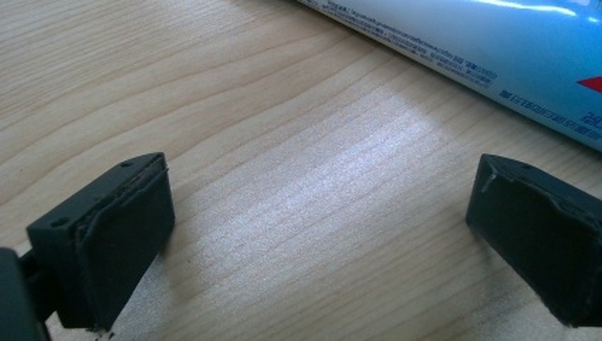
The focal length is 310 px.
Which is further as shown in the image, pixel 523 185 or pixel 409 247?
pixel 409 247

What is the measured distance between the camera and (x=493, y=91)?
0.11 metres

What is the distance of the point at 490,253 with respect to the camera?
96mm

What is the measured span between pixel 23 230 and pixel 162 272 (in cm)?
4.6

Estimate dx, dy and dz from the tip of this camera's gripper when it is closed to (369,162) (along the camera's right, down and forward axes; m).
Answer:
(0.014, -0.005, -0.005)

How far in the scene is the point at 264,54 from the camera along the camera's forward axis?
0.12 metres

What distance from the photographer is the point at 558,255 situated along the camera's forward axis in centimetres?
6.1

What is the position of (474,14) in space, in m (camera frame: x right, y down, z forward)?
(0.055, -0.049, 0.096)

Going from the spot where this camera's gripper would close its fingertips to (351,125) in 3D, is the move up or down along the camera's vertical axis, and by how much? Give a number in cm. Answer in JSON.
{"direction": "up", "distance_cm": 1.8}

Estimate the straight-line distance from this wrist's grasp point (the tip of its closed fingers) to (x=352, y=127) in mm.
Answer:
20

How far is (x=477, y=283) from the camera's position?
92 millimetres

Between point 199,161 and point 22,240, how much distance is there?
5.8 cm

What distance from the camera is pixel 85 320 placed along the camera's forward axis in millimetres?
57

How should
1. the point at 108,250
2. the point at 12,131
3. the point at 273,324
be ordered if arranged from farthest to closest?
the point at 12,131 → the point at 273,324 → the point at 108,250

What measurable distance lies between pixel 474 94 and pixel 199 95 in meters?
0.11

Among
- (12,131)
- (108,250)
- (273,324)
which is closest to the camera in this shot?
(108,250)

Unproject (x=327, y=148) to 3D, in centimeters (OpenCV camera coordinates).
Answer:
(0.9, -0.8, 10.8)

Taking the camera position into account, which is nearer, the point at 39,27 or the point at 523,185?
the point at 523,185

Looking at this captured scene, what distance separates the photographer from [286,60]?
0.403 ft

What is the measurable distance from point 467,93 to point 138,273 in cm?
12.5

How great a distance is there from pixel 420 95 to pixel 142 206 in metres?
0.10

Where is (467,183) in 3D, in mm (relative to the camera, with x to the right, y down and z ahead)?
(57, 4, 105)

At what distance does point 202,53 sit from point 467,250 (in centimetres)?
12.0

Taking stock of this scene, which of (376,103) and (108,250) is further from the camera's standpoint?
(376,103)

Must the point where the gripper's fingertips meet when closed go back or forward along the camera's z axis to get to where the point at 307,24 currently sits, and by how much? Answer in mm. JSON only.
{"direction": "forward", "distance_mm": 19}

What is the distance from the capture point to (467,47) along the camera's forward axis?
0.333 ft

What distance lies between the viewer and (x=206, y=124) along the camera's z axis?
0.11 meters
